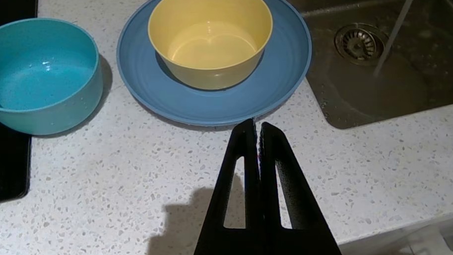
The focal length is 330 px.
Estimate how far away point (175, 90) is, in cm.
34.6
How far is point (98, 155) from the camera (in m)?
0.319
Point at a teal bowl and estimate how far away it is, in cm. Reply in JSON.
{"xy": [29, 70], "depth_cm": 34.7}
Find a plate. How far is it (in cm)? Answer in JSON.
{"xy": [196, 107], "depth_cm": 33.5}
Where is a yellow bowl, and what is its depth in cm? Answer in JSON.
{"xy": [210, 26], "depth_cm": 38.0}
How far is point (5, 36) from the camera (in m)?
0.320
